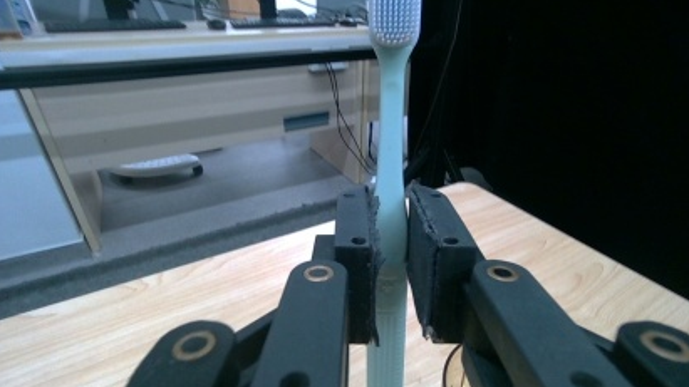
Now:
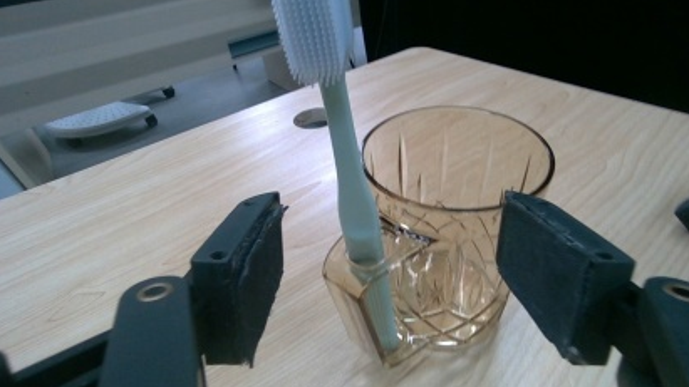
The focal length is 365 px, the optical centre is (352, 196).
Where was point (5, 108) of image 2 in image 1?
[83, 151]
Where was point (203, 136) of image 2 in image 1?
[275, 251]
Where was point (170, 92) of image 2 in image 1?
[219, 149]
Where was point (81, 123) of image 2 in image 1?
[136, 164]
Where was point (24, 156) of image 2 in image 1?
[84, 192]
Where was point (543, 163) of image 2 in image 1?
out of view
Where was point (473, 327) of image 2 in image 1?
out of view
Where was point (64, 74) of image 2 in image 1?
[139, 128]
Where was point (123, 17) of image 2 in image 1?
[200, 88]
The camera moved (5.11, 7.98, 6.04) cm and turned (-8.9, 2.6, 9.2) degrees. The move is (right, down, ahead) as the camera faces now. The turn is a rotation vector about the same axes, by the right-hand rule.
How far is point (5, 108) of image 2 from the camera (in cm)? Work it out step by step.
Same point in image 1: (83, 151)
Lens distortion: small
With the camera's turn undone = (83, 151) rotated by (8.9, -2.6, -9.2) degrees = (41, 138)
Parallax in x = 41 - 5 = 36 px
Pixels from centre = 41 - 352 = -311 px
Depth = (focal length × move right - pixels from centre × move ahead) / parallax = (365 × 5.11 - (-311) × 6.04) / 36 = (1865.15 - (-1878.44)) / 36 = 3743.59 / 36 = 104.0 cm
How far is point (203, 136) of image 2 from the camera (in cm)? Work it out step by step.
Same point in image 1: (275, 251)
Lens distortion: small
With the camera's turn undone = (275, 251) rotated by (8.9, -2.6, -9.2) degrees = (264, 207)
Parallax in y = 207 - 136 = 71 px
Pixels from centre = 207 - 196 = 11 px
Depth = (focal length × move down - pixels from centre × move ahead) / parallax = (365 × 7.98 - 11 × 6.04) / 71 = (2912.7 - 66.44) / 71 = 2846.26 / 71 = 40.1 cm
